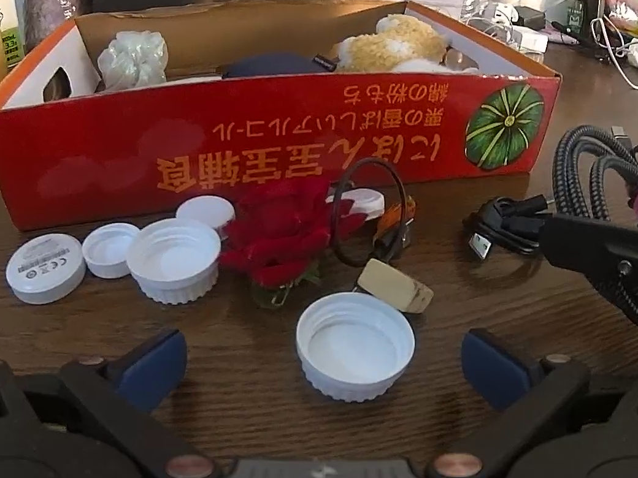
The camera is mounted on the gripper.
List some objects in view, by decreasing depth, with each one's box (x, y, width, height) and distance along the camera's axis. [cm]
1. crumpled plastic bag: [97, 31, 71, 60]; 32.9 cm
2. plush toy: [337, 14, 111, 59]; 31.4 cm
3. white plastic bottle cap: [326, 188, 59, 32]; 22.4 cm
4. white plastic bottle cap: [176, 195, 59, 42]; 21.7 cm
5. white plastic bottle cap: [82, 223, 58, 56]; 19.2 cm
6. white plastic bottle cap: [127, 219, 94, 86]; 18.0 cm
7. white plastic bottle cap: [6, 233, 80, 72]; 17.8 cm
8. red artificial flower: [220, 177, 145, 112]; 17.8 cm
9. small wooden block: [358, 259, 76, 55]; 16.9 cm
10. white plastic bottle cap: [296, 292, 119, 110]; 15.8 cm

